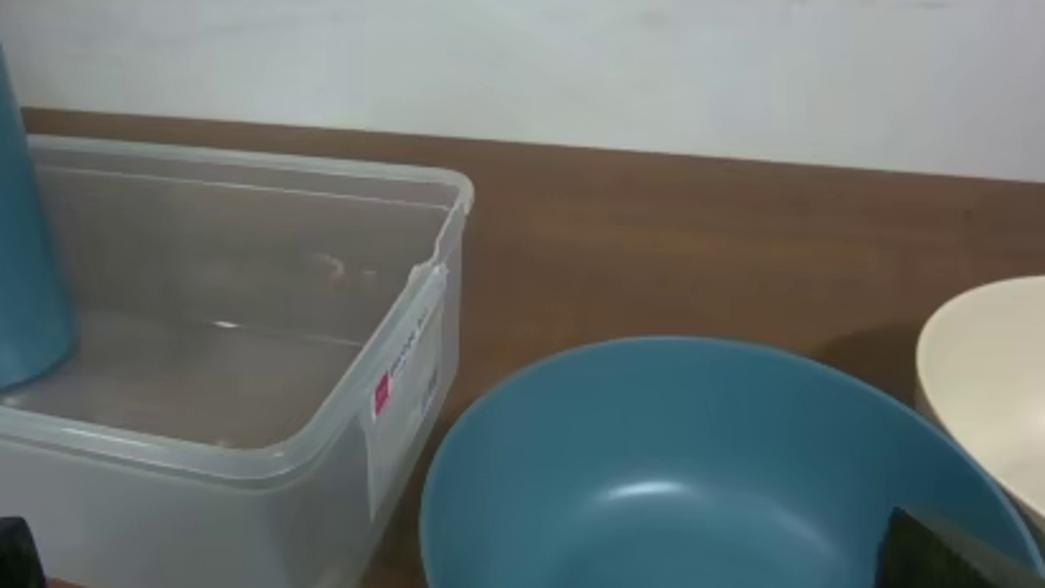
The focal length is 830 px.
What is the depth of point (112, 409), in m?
0.388
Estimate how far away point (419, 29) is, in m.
0.622
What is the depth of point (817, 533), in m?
0.289
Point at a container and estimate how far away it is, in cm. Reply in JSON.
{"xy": [201, 457], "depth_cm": 22.5}
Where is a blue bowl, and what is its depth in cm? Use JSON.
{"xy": [668, 482], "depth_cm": 31.2}
